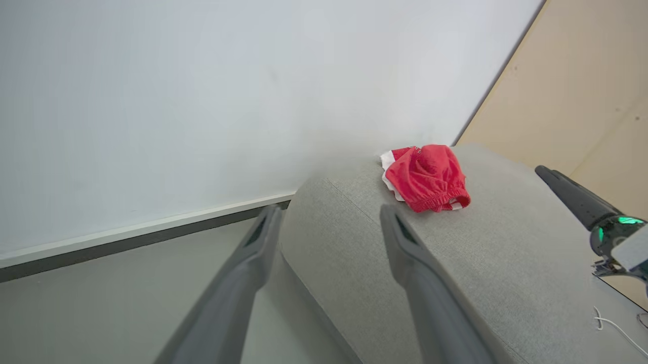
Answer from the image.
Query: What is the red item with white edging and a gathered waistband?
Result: It looks like a pair of red shorts, crumpled up.
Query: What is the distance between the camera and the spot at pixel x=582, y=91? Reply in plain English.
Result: Relative to the camera, the spot at pixel x=582, y=91 sits at a depth of 101.1 cm.
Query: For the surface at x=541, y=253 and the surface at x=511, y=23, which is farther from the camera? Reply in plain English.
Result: Measured from the camera, the farther of the surface at x=541, y=253 and the surface at x=511, y=23 is the surface at x=511, y=23.
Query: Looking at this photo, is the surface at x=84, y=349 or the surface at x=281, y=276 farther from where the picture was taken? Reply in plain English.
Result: Comparing how far the surface at x=84, y=349 and the surface at x=281, y=276 are from the camera, the farther is the surface at x=281, y=276.
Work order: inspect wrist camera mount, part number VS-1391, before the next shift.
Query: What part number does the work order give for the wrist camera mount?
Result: The part number given is VS-1391.
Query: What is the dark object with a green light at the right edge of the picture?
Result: It looks like part of another robot arm or gripper.
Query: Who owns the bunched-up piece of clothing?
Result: Can't tell from the photo.
